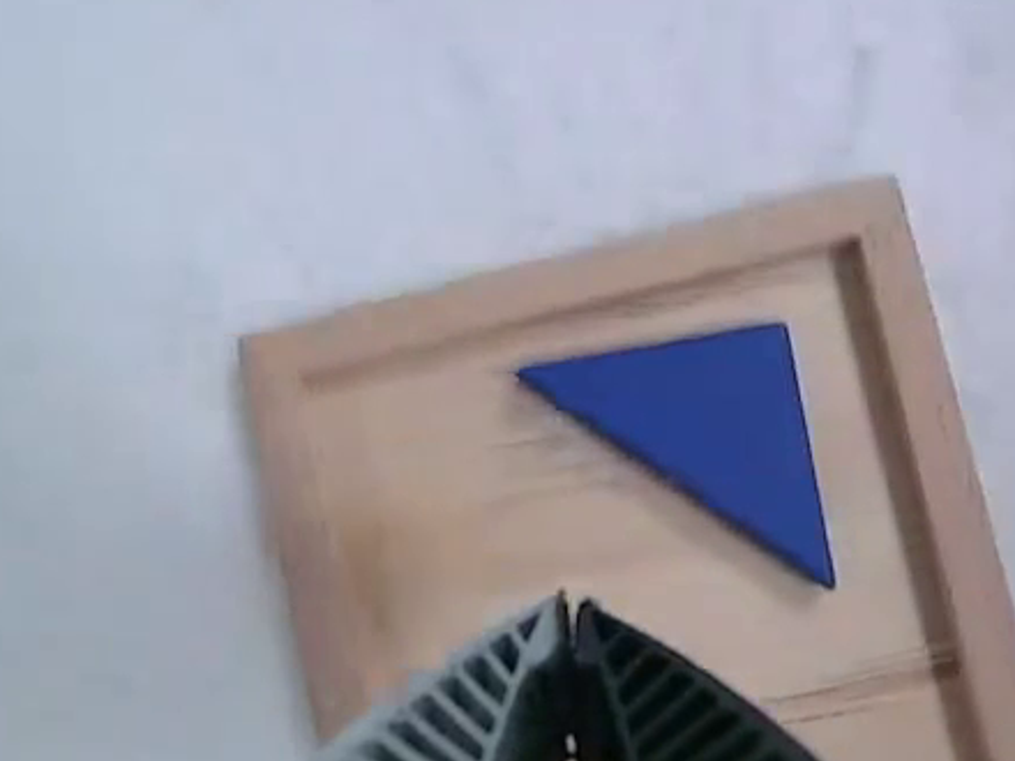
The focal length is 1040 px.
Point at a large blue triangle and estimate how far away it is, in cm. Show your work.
Pixel: (704, 407)
Endpoints: (672, 483), (779, 326)
Size in pixels = √((779 − 672)² + (483 − 326)²) = 190 px
Actual size ≈ 3.3 cm
Depth = focal length × actual size ÷ size in pixels = 1040 × 3.3 ÷ 190 = 18.1 cm
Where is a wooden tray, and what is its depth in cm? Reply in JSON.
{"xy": [432, 492], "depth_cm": 18.5}
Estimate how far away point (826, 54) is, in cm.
19.0
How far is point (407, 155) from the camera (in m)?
0.192
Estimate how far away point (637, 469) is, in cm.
18.3
